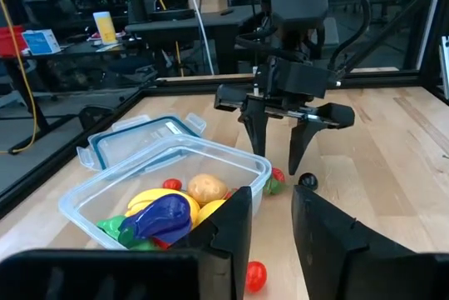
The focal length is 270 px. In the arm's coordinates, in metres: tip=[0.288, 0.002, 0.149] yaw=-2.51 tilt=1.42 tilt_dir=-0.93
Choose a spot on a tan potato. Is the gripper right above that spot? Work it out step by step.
Tan potato: pixel (206, 187)
Going straight down, the gripper lands: below the picture
Error right in the picture ≈ -0.068 m
Error up in the picture ≈ 0.175 m
Picture right, in the arm's axes = (cos(yaw), sin(yaw)) = (cos(-2.51), sin(-2.51)) = (-0.807, -0.590)
Picture up, in the arm's axes = (-sin(yaw), cos(yaw)) = (0.590, -0.807)
Move = error right · picture right + error up · picture up = -0.068 · (-0.807, -0.590) + 0.175 · (0.590, -0.807) = (0.158, -0.101) m
New position = tip + move = (0.288, 0.002) + (0.158, -0.101) = (0.446, -0.099) m
Length of the move = √(0.158² + (-0.101)²) = 0.188 m
Lined up (within 0.02 m)? 0.188 ≥ 0.02, so no
